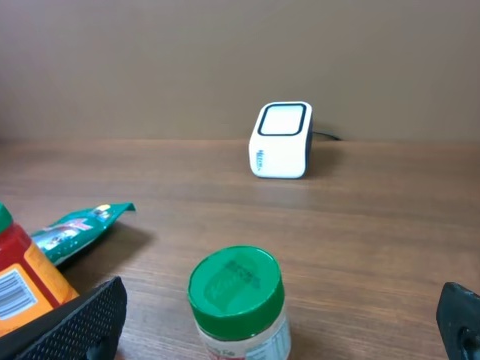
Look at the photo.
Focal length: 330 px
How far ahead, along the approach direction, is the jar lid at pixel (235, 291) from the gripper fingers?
roughly 91 mm
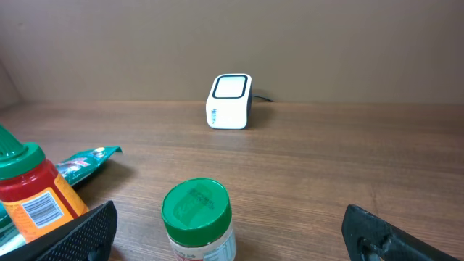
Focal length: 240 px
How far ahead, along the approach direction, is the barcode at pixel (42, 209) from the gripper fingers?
roughly 119 mm
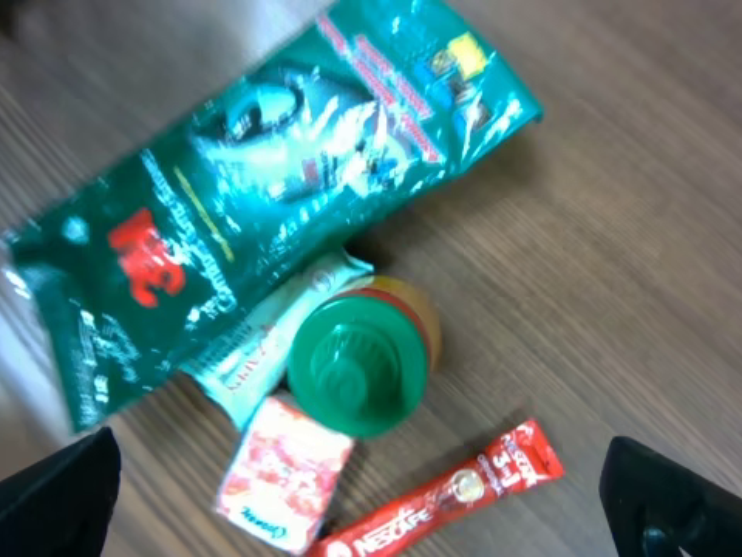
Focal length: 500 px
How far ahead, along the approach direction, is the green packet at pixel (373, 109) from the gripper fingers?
roughly 204 mm
